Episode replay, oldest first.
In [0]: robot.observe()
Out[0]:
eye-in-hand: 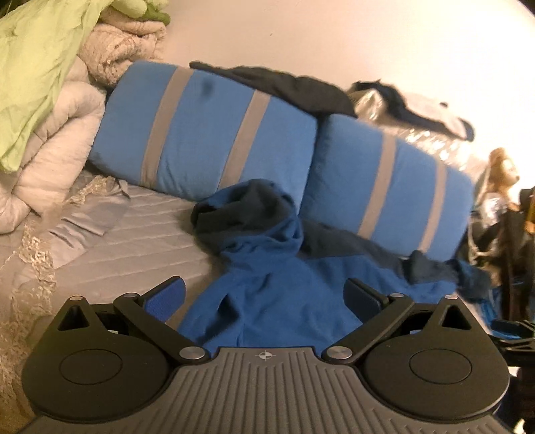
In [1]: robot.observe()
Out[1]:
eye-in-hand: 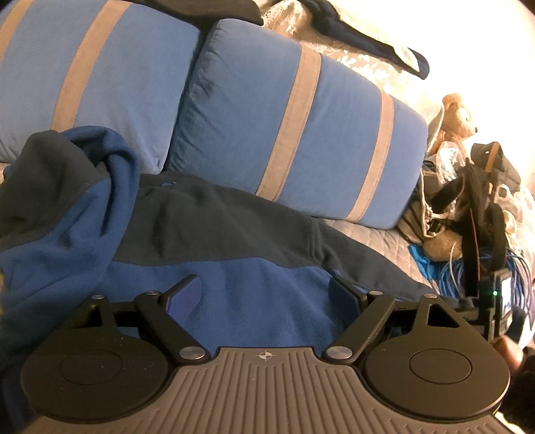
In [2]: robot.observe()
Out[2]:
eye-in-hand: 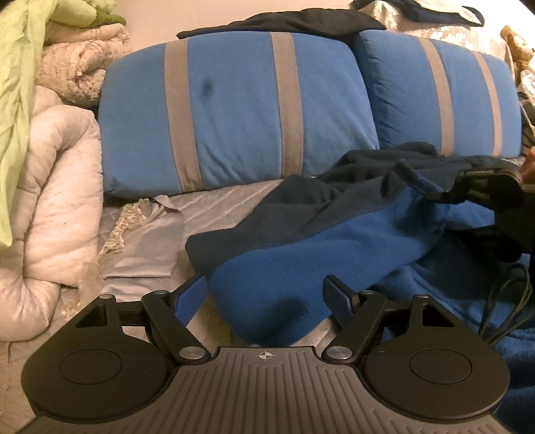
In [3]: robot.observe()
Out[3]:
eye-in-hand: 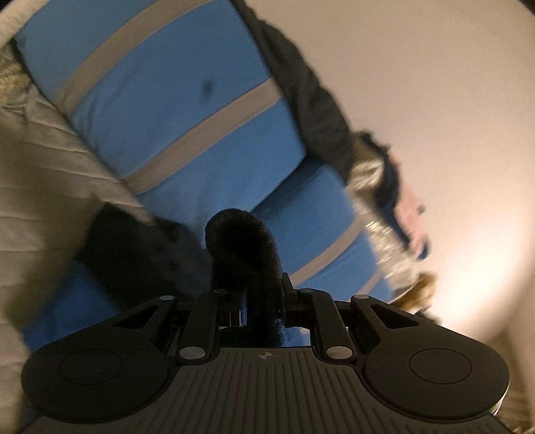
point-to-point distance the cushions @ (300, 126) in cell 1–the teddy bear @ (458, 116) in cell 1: 76.3 centimeters
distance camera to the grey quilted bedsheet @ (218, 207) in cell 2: 43.2 centimeters
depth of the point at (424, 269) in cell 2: 21.8 centimeters
